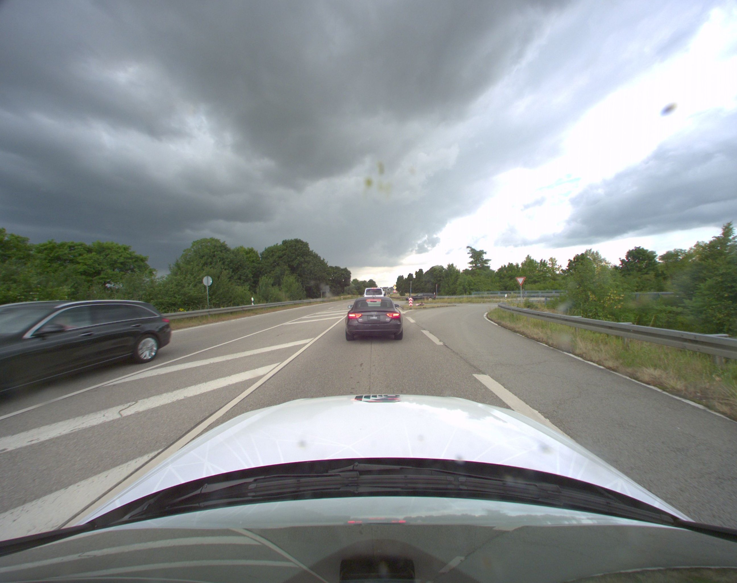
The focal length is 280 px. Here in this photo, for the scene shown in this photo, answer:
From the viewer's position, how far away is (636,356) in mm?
5568

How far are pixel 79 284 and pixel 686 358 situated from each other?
18.9 metres

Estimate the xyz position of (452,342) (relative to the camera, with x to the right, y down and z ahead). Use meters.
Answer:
(2.29, 1.52, 8.02)

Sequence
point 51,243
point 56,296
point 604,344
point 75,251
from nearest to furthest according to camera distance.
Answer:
1. point 604,344
2. point 56,296
3. point 51,243
4. point 75,251

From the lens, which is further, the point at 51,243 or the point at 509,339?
the point at 51,243

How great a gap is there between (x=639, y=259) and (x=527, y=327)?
5653 centimetres

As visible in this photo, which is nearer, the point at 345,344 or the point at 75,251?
the point at 345,344

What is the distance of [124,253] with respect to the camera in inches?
1381

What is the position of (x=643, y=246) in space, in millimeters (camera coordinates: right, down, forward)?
(48469, -7745, 49624)

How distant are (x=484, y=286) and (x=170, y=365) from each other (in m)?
48.9

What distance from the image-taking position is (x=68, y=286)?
34.8 ft

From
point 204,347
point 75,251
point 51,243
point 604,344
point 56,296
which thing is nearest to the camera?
point 604,344

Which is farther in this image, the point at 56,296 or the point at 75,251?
the point at 75,251

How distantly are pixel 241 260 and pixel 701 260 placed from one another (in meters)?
55.6

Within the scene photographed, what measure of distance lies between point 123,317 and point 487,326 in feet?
39.5

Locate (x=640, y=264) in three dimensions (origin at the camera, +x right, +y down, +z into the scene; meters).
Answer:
(46.03, -4.35, 47.62)

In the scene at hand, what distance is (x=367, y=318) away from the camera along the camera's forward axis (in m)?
8.05

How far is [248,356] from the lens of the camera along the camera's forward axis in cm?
674

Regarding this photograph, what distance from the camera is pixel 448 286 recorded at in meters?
67.3

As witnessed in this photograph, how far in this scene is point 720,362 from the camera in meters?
4.56

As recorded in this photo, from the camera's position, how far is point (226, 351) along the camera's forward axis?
740 cm

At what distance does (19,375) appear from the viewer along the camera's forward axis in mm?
4207

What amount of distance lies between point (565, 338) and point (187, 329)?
411 inches
